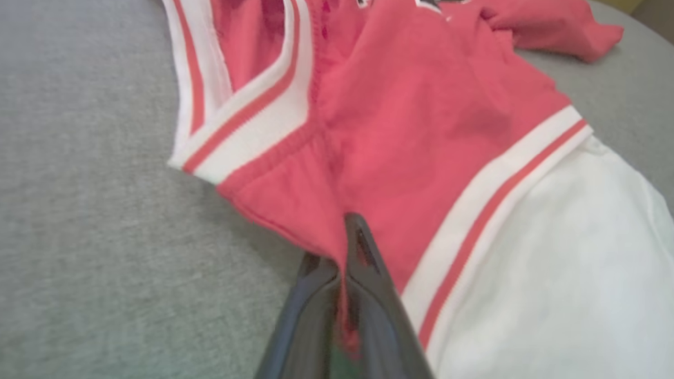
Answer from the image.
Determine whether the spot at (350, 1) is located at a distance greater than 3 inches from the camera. yes
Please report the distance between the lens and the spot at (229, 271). About 3.9 inches.
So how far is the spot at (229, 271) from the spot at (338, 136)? Roughly 2.7 inches.
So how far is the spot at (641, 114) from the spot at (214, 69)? The distance is about 11.4 inches.
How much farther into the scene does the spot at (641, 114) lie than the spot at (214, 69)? By about 3.8 inches.
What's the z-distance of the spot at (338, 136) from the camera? The spot at (338, 136) sits about 5.5 inches away.
